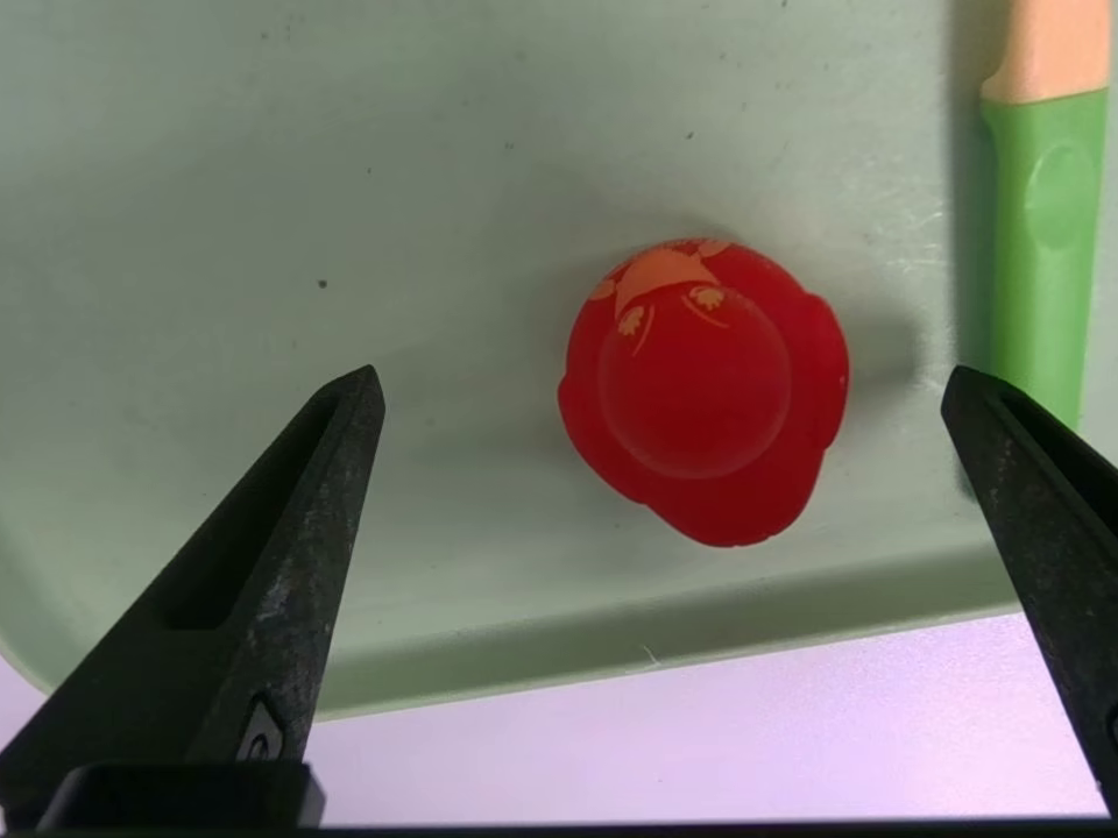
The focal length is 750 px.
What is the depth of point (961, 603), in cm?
14.9
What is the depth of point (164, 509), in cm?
15.5
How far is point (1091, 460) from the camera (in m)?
0.095
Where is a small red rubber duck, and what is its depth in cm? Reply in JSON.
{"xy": [703, 390], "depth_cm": 10.1}
